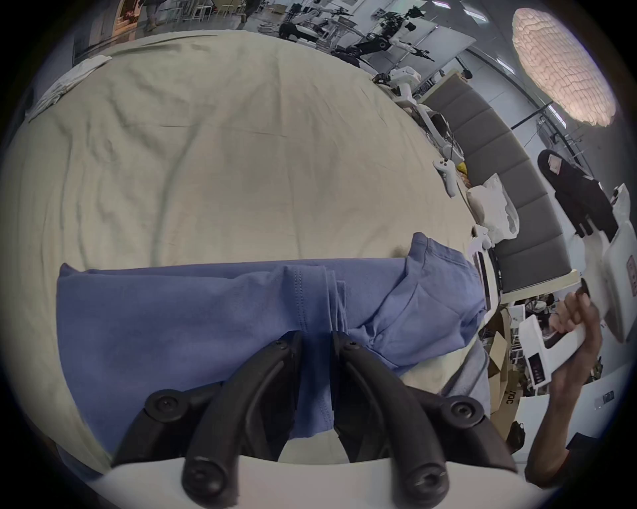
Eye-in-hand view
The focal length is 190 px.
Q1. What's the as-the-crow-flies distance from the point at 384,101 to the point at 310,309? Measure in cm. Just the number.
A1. 64.9

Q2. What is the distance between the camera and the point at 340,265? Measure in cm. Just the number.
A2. 14.7

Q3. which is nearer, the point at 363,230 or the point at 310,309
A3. point at 310,309

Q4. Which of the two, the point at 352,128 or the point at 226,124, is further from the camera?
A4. point at 352,128

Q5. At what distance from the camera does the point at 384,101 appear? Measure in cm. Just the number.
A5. 44.1

